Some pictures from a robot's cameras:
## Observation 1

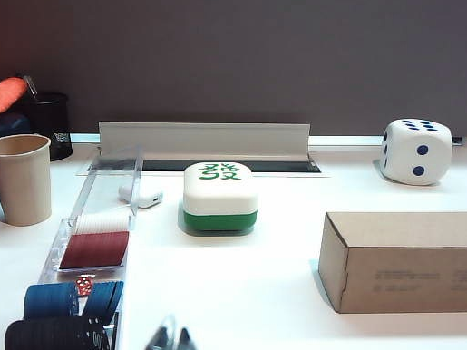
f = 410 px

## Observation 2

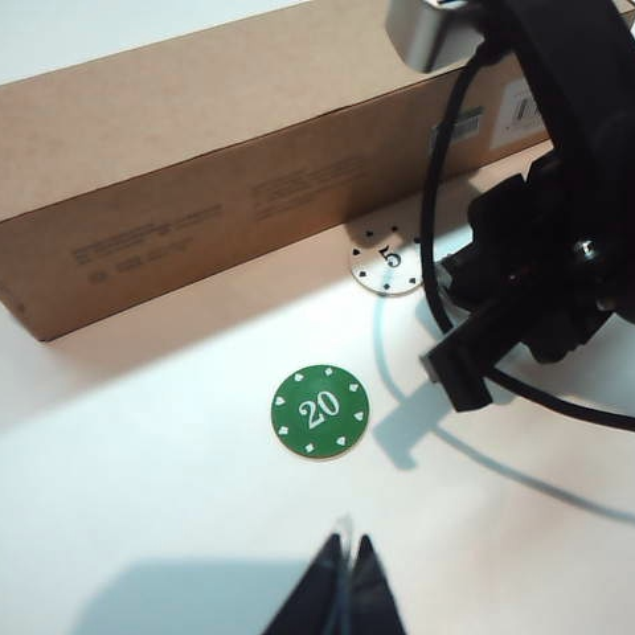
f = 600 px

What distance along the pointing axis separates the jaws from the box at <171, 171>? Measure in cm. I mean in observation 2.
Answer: About 14.2 cm.
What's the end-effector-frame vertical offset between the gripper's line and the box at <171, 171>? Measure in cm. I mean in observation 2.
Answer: Approximately 2.3 cm up.
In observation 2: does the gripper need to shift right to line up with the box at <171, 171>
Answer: no
